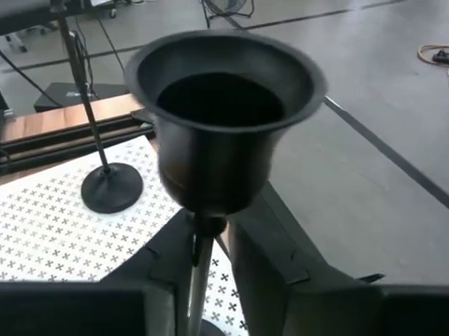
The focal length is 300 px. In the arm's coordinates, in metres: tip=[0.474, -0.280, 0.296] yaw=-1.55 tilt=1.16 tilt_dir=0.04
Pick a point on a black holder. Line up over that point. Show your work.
Black holder: at (112, 185)
Where the gripper would land: below the picture
Offset right in the picture ~ -0.092 m
Offset up in the picture ~ 0.158 m
Picture right, in the arm's axes = (cos(yaw), sin(yaw)) = (cos(-1.55), sin(-1.55)) = (0.021, -1.000)
Picture up, in the arm's axes = (-sin(yaw), cos(yaw)) = (1.000, 0.021)
Move = offset right * picture right + offset up * picture up = -0.092 * (0.021, -1.000) + 0.158 * (1.000, 0.021) = (0.156, 0.095) m
Goal = tip + move = (0.474, -0.280) + (0.156, 0.095) = (0.630, -0.185) m
Distance to move = sqrt(0.156**2 + 0.095**2) = 0.183 m
Lined up before moving (within 0.02 m)? 0.183 >= 0.02, so no
